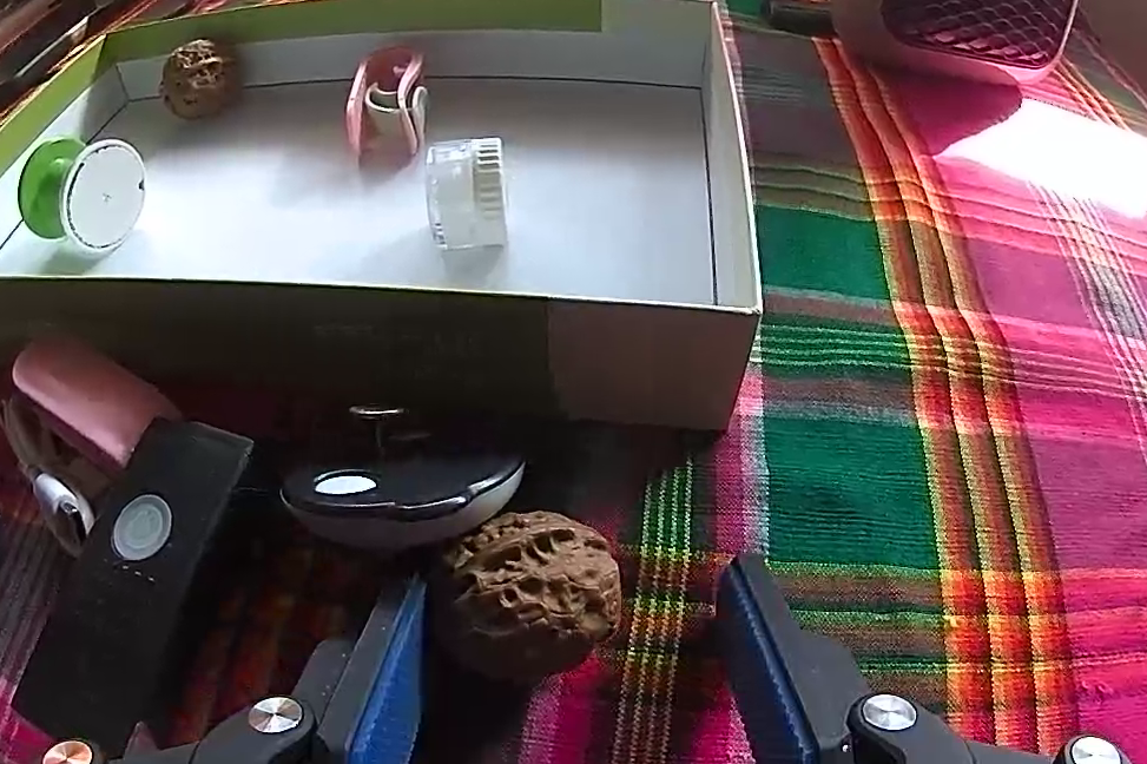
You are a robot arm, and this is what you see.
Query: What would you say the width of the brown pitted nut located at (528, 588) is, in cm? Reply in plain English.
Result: Best guess: 2.9 cm.
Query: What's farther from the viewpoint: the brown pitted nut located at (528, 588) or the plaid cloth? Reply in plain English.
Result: Looks like the plaid cloth.
